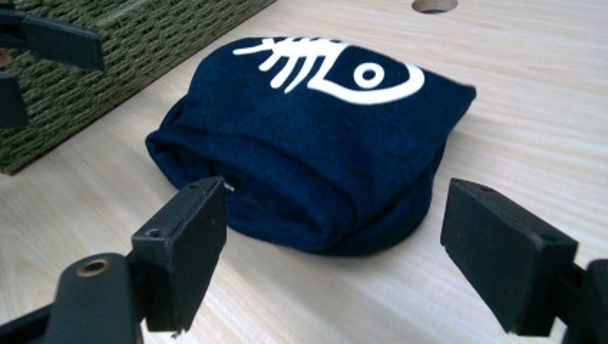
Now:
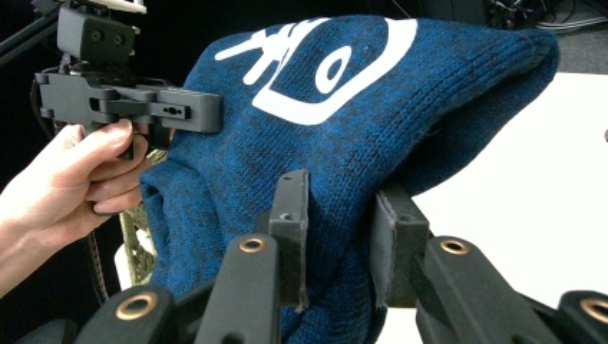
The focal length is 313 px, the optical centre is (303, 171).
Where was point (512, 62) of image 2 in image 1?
moved
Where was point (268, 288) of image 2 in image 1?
on the gripper
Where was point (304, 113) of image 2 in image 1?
moved
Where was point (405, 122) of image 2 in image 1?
moved
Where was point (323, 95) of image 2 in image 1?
moved
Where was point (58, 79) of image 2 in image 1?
out of view
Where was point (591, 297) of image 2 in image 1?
on the gripper
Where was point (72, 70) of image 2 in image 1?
out of view
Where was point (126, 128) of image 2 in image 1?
out of view
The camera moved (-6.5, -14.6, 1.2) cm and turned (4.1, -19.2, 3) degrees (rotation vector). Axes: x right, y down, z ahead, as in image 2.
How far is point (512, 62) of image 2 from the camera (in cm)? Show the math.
Same point in image 1: it moved, so can't triangulate
Depth: about 7.5 cm
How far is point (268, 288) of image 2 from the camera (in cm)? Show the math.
Same point in image 1: it moves with the camera, so can't triangulate
Depth: about 5.3 cm
